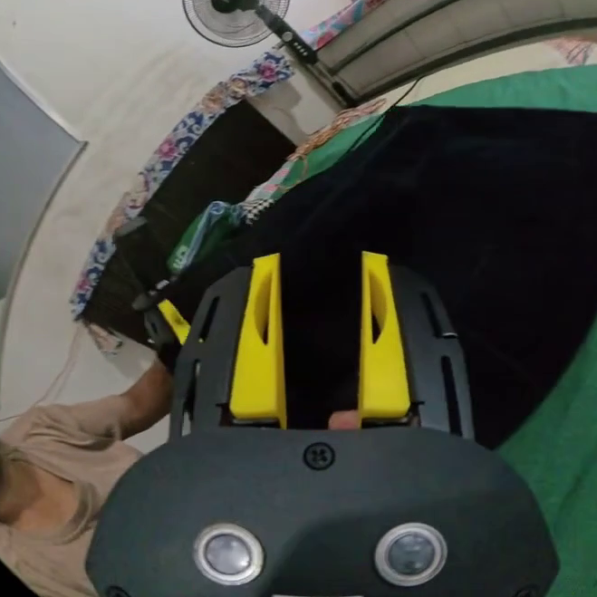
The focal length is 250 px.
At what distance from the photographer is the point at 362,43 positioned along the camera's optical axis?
99.7cm

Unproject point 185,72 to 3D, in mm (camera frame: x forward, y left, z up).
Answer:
(1187, 815, 1445)

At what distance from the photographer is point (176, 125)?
1329 mm

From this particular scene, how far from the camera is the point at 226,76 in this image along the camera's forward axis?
1286 millimetres

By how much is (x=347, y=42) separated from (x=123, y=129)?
1537 millimetres

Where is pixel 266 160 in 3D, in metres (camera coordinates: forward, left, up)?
(1.492, 0.224, 0.875)

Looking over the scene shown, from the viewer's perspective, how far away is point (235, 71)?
4.230 feet

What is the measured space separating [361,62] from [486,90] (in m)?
1.256

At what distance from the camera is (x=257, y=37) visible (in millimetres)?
916

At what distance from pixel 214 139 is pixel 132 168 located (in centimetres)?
58.8

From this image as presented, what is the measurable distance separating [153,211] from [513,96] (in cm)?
171.6

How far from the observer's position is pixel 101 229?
1.415 m

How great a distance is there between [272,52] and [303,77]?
1.038 feet

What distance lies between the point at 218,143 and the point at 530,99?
5.101 ft

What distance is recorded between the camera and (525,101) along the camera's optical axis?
26.6 cm

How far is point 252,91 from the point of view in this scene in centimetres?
130.2

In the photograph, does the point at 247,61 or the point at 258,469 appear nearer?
the point at 258,469

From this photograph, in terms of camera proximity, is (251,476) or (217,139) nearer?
(251,476)

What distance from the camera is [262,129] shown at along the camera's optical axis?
1406 millimetres

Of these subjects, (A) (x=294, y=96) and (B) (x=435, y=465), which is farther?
(A) (x=294, y=96)

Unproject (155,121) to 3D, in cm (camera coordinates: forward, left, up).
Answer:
(127.5, 97.5, 109.1)
